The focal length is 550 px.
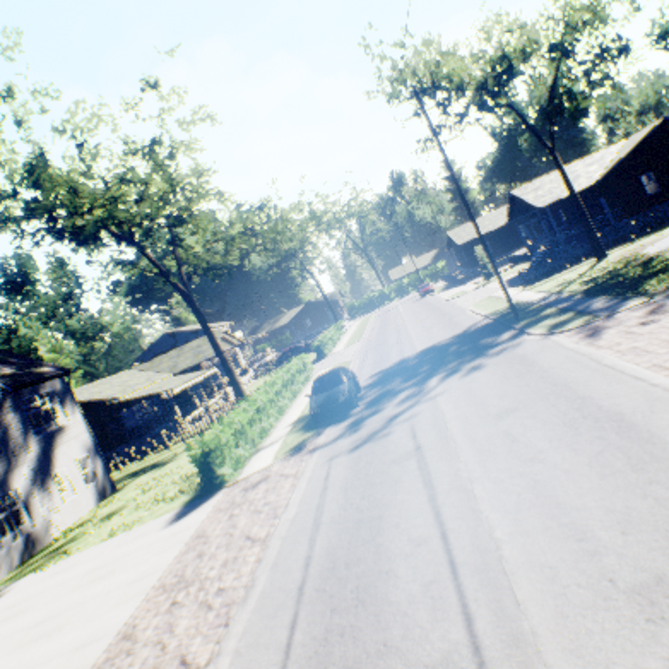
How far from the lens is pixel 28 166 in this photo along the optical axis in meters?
31.5

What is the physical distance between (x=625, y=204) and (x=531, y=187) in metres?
7.30

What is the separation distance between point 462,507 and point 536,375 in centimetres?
689

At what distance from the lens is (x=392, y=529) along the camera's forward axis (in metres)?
10.7

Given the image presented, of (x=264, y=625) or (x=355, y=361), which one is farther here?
(x=355, y=361)

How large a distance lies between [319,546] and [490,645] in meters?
5.41

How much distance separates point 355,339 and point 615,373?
42663 mm

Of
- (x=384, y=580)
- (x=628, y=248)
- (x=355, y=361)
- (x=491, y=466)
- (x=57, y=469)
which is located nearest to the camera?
(x=384, y=580)

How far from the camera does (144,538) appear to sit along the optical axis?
61.2 feet

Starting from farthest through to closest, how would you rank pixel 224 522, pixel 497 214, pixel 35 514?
pixel 497 214, pixel 35 514, pixel 224 522

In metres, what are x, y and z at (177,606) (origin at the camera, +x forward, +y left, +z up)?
(11.92, 3.13, -5.47)

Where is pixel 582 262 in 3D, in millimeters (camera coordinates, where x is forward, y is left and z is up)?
(34938, -16558, 4823)

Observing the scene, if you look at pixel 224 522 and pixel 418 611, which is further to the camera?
pixel 224 522

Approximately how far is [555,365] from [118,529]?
16789mm

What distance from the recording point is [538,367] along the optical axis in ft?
54.1

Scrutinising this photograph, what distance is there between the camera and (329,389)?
23.6 m

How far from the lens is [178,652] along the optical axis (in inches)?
396

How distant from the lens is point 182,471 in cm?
2760

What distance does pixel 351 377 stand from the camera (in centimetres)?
2385

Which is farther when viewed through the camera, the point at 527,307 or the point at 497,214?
the point at 497,214

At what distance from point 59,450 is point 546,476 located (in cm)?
2547

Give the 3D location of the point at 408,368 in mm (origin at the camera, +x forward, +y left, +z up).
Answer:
(26476, -3665, -1566)

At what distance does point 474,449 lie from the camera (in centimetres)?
1260
